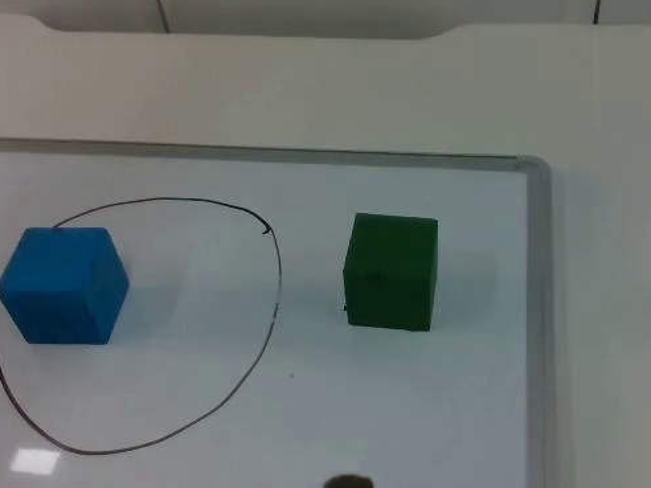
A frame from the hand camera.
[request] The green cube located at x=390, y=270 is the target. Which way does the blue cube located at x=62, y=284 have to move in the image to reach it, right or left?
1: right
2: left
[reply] 1
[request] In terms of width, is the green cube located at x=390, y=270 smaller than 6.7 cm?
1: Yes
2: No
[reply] 1
